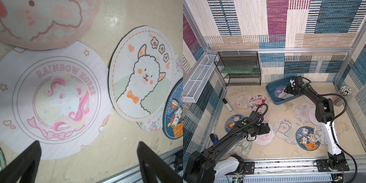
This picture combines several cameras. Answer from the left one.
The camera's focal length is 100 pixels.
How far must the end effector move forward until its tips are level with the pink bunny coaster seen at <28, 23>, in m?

0.078 meters

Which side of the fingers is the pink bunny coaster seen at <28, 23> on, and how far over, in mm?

76 millimeters to the left

